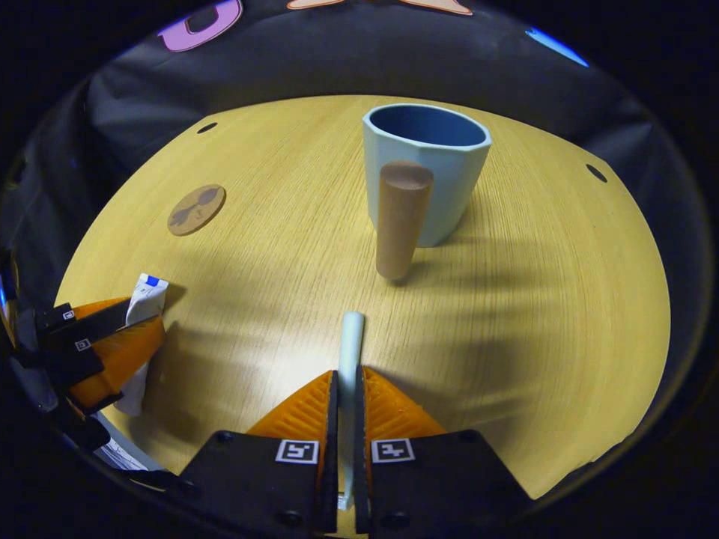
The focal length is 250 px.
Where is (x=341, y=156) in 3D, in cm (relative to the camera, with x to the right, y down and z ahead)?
(-2.0, -15.5, 26.0)

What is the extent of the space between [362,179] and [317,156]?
3.20 inches

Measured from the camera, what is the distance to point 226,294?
0.178 m

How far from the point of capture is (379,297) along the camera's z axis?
170 millimetres

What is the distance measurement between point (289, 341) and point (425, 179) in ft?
0.468

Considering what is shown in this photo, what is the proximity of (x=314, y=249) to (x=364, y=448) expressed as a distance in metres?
0.164

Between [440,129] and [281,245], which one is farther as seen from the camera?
[281,245]

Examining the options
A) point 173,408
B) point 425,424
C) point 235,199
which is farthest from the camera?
point 235,199

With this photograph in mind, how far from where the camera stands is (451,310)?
0.531ft

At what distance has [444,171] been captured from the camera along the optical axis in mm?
110

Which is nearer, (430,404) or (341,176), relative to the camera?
(430,404)

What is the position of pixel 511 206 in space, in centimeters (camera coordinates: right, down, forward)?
(16.1, -7.5, 20.9)

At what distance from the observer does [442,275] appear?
176 mm

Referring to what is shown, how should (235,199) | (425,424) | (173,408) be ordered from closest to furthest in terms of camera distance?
1. (425,424)
2. (173,408)
3. (235,199)

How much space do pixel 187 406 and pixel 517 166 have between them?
47.5cm

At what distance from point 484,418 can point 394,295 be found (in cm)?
12.5

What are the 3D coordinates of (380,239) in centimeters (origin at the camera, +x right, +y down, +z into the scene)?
(1.1, -1.8, 12.6)

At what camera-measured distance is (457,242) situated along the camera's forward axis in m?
0.190

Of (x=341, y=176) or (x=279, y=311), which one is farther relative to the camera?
(x=341, y=176)

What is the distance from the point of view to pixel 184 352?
153 mm

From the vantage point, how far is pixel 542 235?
0.624ft

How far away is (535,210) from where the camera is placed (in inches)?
8.13

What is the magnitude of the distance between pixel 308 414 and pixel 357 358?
2.37 inches
